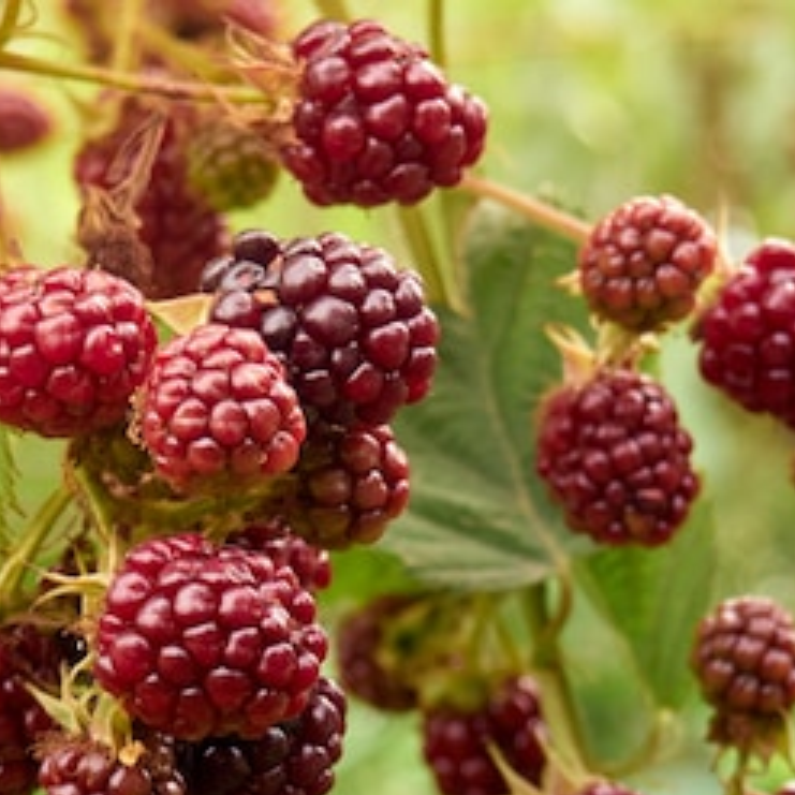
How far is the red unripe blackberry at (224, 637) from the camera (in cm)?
36.3
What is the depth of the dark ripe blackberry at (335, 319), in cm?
37.3
